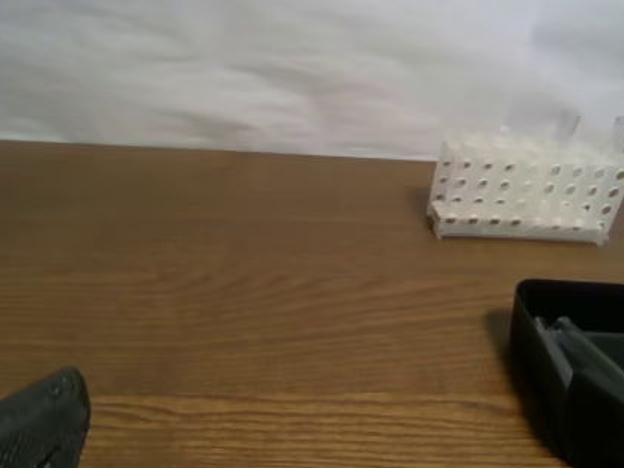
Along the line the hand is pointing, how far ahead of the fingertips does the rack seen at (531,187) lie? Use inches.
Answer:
~15 in
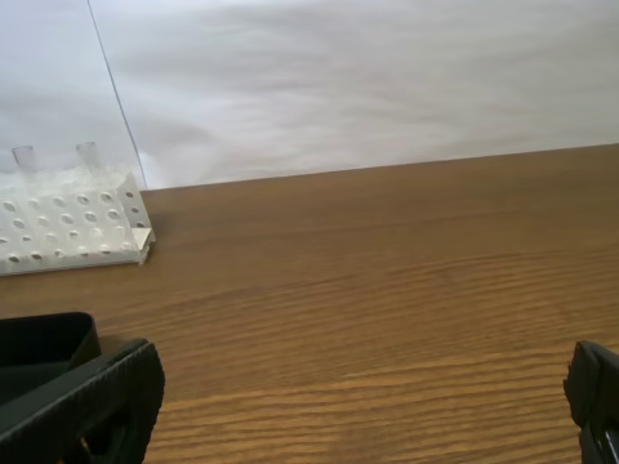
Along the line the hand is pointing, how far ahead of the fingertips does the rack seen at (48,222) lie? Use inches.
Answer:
~12 in
